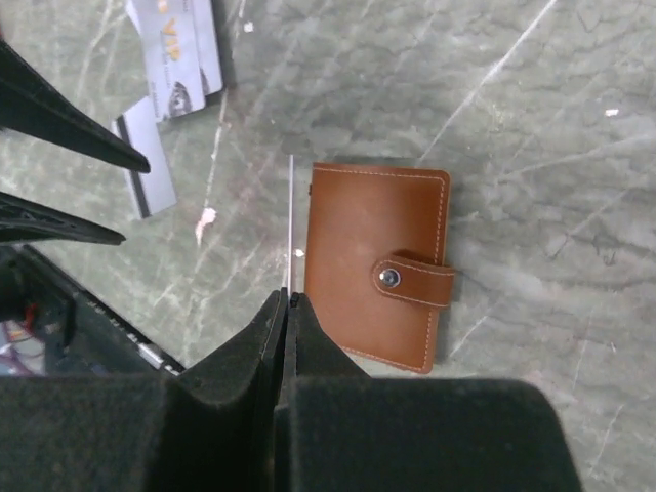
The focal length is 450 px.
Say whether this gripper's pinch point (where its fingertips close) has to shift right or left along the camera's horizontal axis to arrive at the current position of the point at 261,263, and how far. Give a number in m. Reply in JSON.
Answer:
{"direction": "left", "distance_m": 0.031}

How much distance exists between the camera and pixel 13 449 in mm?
29

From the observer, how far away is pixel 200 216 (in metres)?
0.319

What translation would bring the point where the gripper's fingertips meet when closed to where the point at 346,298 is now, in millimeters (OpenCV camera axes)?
(23, 11, 98)

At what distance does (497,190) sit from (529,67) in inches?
2.14

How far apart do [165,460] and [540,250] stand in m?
0.203

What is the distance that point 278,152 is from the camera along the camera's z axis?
10.77 inches

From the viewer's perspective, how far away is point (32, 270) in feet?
1.492

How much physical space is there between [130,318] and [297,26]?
28.0 centimetres

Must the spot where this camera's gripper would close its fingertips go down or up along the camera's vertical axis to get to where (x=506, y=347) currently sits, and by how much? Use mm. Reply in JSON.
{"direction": "down", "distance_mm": 31}

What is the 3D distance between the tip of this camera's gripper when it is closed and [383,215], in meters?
0.094

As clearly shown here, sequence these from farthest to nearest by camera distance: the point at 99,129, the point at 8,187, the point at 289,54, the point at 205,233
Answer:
the point at 8,187
the point at 205,233
the point at 289,54
the point at 99,129

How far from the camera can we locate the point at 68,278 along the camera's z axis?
441 mm

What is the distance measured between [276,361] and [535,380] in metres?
0.171

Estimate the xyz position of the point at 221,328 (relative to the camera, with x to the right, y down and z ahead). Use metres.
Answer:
(-0.078, 0.060, 0.323)

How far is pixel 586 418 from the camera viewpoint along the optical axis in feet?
0.671

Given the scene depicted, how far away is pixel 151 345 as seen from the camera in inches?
14.86

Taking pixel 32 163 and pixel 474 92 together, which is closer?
pixel 474 92

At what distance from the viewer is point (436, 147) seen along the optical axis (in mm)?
222

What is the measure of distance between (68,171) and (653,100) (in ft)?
1.435

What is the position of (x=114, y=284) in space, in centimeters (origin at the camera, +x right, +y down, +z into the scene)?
(-19.3, 3.5, 39.1)

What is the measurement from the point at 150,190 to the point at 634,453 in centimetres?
33.8

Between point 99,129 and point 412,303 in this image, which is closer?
point 99,129

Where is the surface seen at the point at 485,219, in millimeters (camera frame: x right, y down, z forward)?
(75, -13, 215)

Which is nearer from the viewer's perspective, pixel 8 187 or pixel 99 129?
pixel 99 129

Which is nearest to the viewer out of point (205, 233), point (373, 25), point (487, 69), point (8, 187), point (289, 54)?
point (487, 69)

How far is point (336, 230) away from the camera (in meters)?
0.244
